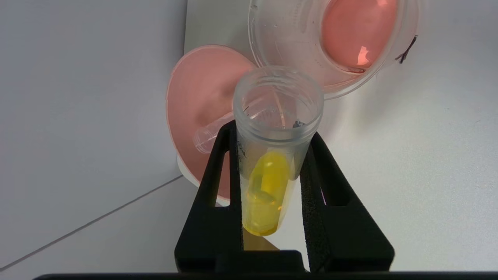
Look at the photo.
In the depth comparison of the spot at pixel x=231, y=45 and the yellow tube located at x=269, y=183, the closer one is the yellow tube located at x=269, y=183.
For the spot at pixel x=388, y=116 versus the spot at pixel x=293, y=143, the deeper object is the spot at pixel x=388, y=116.
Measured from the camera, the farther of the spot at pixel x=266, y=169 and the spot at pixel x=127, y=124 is the spot at pixel x=127, y=124.
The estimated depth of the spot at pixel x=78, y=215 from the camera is 31.1 cm.
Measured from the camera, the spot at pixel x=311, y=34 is 21.3 cm away.
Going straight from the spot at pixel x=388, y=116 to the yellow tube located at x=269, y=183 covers 15.7 cm.
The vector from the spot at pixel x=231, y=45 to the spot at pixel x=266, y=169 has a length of 22.0 cm.
